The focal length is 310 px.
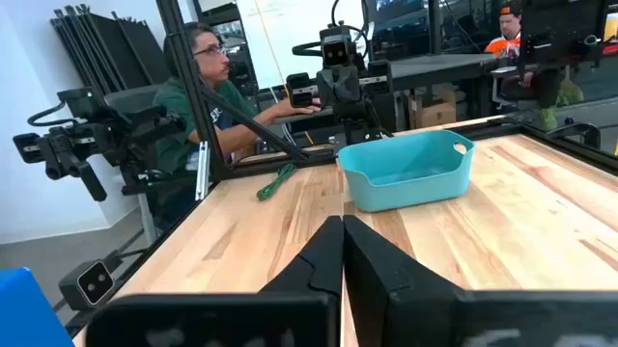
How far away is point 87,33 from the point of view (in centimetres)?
235.2

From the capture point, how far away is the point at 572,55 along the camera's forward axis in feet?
6.461

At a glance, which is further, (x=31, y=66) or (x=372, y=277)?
(x=31, y=66)

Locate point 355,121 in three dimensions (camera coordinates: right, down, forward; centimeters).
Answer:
(9.2, -11.7, 71.9)

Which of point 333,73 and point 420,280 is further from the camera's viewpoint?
point 333,73

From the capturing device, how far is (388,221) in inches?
18.25

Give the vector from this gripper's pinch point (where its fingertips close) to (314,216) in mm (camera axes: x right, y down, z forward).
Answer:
(-12, 54, 413)

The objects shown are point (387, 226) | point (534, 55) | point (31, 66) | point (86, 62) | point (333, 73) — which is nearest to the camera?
point (387, 226)

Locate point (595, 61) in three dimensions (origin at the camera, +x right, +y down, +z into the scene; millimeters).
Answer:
(1766, -706, 1962)

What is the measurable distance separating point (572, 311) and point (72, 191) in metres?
3.191

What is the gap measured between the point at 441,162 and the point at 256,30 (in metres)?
2.833

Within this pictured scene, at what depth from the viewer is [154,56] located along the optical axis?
2.804 m

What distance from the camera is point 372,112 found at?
705 mm

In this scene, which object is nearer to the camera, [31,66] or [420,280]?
[420,280]

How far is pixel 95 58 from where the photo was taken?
241.5 centimetres

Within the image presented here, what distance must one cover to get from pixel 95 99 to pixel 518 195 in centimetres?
87.3

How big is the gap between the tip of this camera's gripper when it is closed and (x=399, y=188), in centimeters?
38.2

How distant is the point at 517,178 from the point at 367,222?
0.861 feet

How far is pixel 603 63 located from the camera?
6.741 feet

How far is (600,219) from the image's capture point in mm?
375

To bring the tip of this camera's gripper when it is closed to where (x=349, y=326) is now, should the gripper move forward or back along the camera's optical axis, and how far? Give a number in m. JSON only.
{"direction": "forward", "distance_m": 0.192}

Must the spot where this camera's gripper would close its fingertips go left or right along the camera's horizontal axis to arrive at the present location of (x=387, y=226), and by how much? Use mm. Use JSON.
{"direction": "right", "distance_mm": 93}

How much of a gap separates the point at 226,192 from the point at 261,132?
0.534ft

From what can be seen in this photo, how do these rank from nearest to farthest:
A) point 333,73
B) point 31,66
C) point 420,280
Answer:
1. point 420,280
2. point 333,73
3. point 31,66

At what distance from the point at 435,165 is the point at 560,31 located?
2.048m

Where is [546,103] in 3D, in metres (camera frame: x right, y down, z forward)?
(2.008, -0.604, 2.705)

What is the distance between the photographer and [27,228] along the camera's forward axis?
262.9 cm
